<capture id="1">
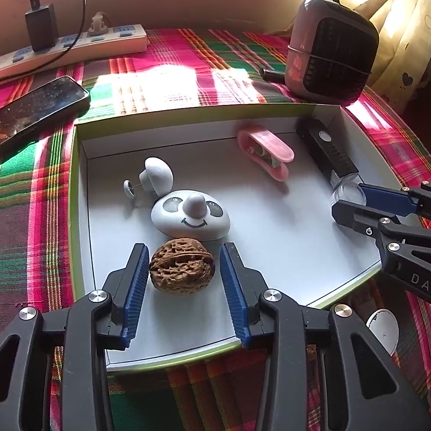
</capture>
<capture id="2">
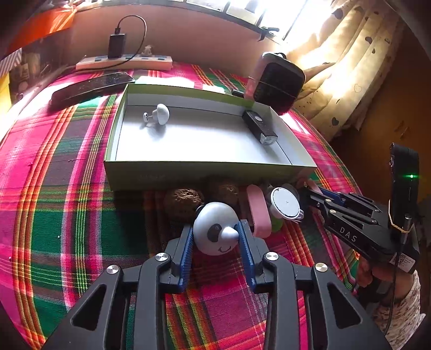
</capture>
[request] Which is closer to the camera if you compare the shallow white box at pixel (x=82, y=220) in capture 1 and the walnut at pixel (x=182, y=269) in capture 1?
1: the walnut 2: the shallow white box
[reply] 1
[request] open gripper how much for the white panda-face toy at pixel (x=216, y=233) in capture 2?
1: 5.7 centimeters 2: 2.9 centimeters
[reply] 2
